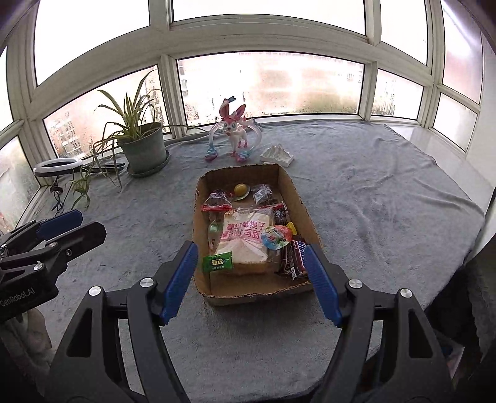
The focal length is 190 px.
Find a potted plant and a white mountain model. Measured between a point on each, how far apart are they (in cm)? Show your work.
Potted plant: pixel (140, 140), depth: about 43.6 cm
White mountain model: pixel (276, 154), depth: about 50.7 cm
Offset in the image plane: about 36.6 cm
Depth offset = 50.7 - 43.6 = 7.1 cm
Straight-line distance = sqrt(offset in the image plane^2 + depth offset^2) = sqrt(36.6^2 + 7.1^2) = 37.3 cm
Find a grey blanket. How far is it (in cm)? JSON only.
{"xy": [391, 219], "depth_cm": 33.7}
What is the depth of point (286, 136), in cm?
64.9
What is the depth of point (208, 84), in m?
0.606
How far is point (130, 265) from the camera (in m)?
0.290
